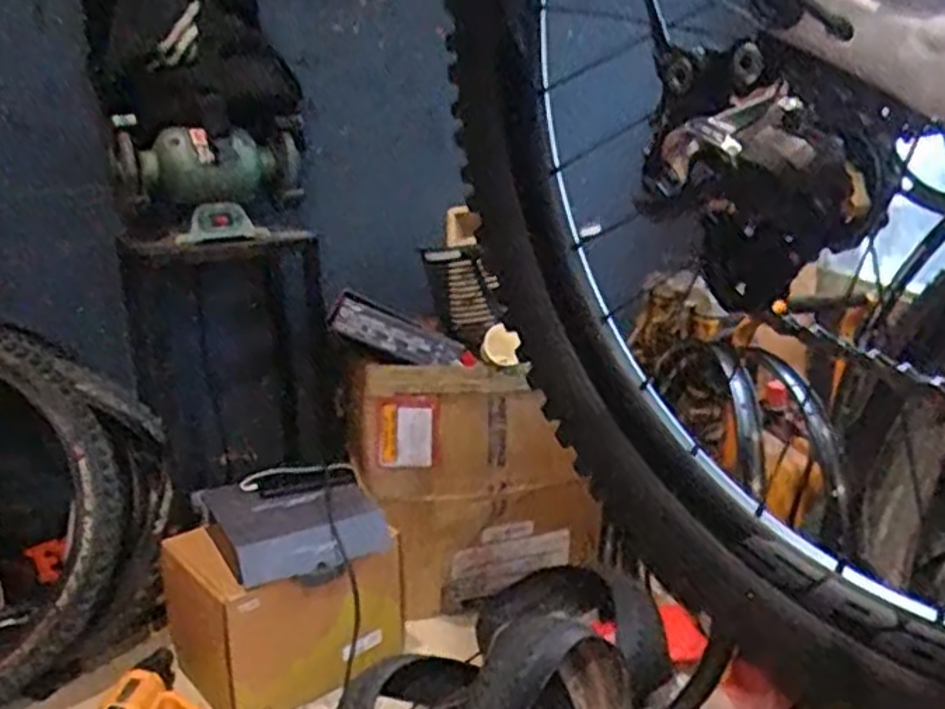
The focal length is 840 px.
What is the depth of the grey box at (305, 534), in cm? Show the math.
Opposite edges: (219, 547), (382, 511)
Actual size ≈ 28.0 cm
Apparent size = √((382 - 219)² + (547 - 511)²) = 167 px
Depth = focal length · actual size / apparent size = 840 · 28.0 / 167 = 140.8 cm
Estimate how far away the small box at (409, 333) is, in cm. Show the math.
Opposite edges: (334, 302), (473, 365)
Actual size ≈ 25.7 cm
Apparent size = √((473 - 334)² + (365 - 302)²) = 153 px
Depth = focal length · actual size / apparent size = 840 · 25.7 / 153 = 141.1 cm
